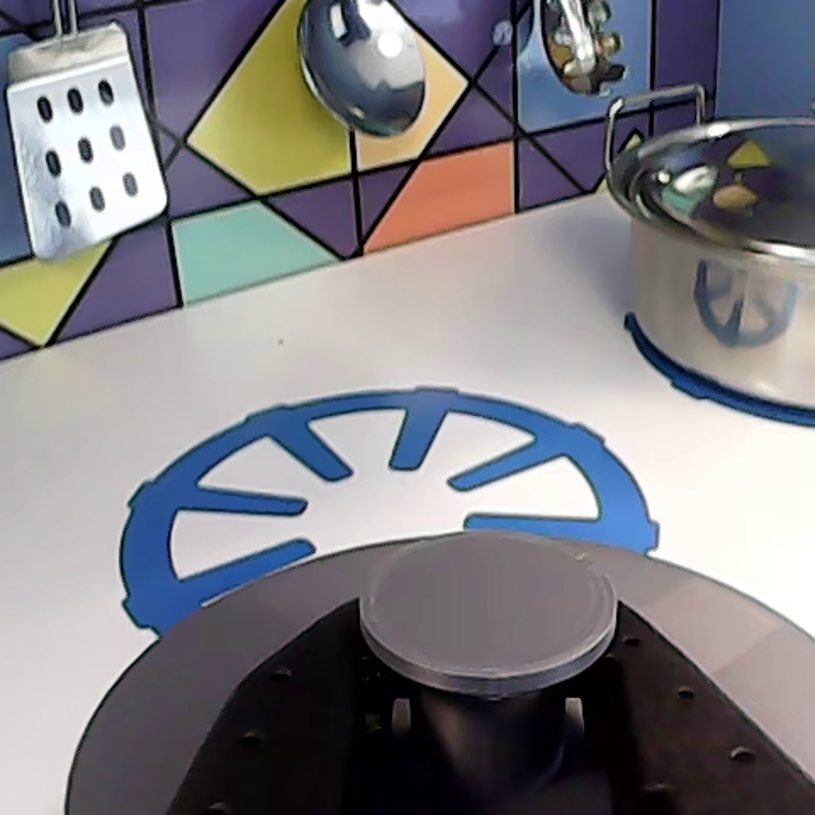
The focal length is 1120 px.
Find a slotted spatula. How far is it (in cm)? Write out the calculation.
Position in the image: (92, 185)
Endpoints: (54, 39), (104, 240)
Span in the image = √((104 - 54)² + (240 - 39)²) = 207 px
Actual span ≈ 4.7 cm
Depth = focal length × actual span / span in the image = 1120 × 4.7 / 207 = 25.4 cm
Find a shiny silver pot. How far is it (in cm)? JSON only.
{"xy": [798, 241], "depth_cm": 22.0}
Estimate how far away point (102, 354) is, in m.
0.279
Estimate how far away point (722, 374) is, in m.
0.240
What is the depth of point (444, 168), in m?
0.330
